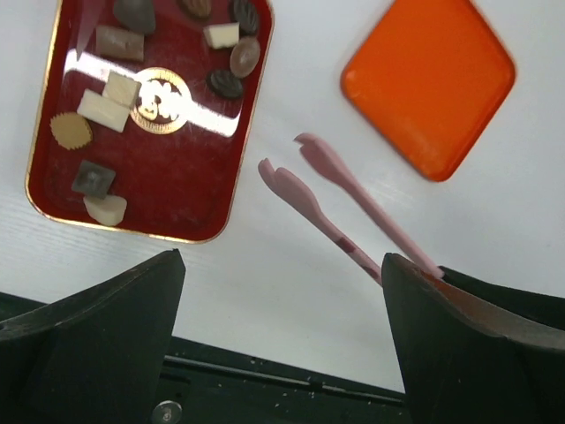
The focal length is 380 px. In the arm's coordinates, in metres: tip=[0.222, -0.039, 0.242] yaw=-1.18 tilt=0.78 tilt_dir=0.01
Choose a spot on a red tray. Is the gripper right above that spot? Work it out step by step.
Red tray: at (174, 155)
Where the gripper would land: (207, 192)
Offset right in the picture ≈ -0.029 m
Offset up in the picture ≈ 0.036 m
Picture right, in the arm's axes = (cos(yaw), sin(yaw)) = (cos(-1.18), sin(-1.18)) = (0.381, -0.925)
Picture up, in the arm's axes = (-sin(yaw), cos(yaw)) = (0.925, 0.381)
Move = offset right * picture right + offset up * picture up = -0.029 * (0.381, -0.925) + 0.036 * (0.925, 0.381) = (0.022, 0.041) m
Target = tip + move = (0.222, -0.039) + (0.022, 0.041) = (0.244, 0.002) m
Length of the move = sqrt(0.022^2 + 0.041^2) = 0.047 m
Lined up (within 0.02 m)? 0.047 >= 0.02, so no
